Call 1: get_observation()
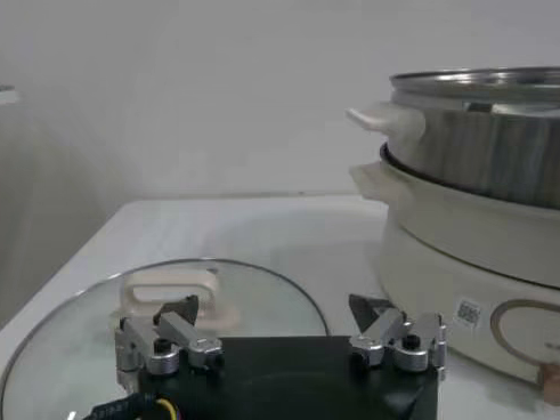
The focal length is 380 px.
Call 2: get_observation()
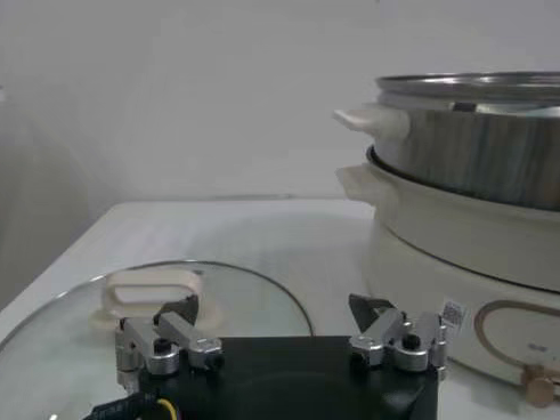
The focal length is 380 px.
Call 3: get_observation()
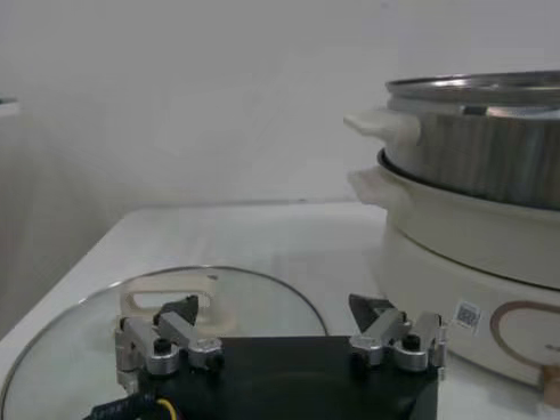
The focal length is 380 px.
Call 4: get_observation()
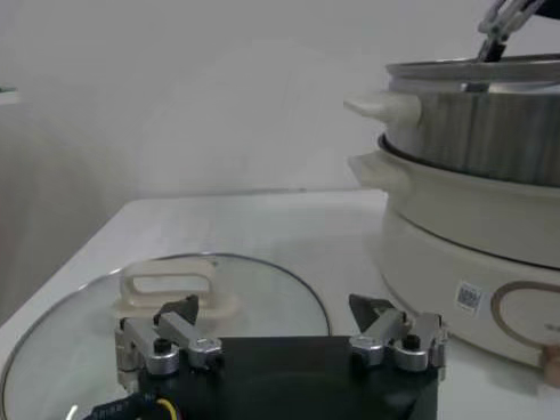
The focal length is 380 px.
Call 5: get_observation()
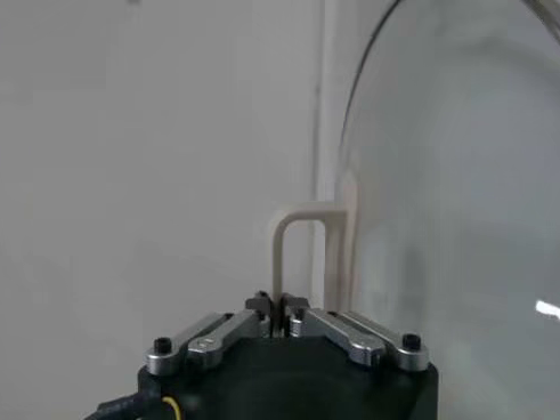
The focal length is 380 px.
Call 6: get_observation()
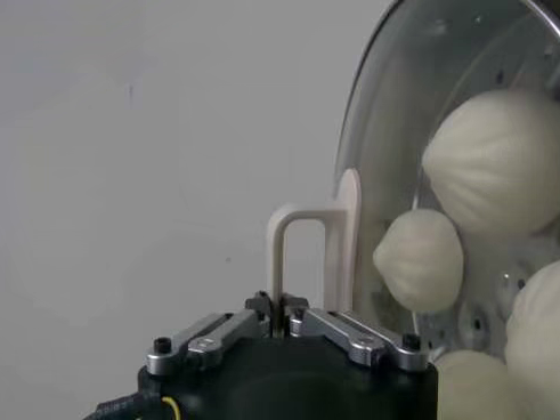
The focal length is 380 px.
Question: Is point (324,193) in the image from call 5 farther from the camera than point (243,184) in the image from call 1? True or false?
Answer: false

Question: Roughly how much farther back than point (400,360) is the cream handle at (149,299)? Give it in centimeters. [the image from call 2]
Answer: 16.2 cm

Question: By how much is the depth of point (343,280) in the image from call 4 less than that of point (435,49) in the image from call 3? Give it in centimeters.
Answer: 19.7 cm

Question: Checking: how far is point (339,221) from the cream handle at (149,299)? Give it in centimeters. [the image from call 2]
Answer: 36.2 cm

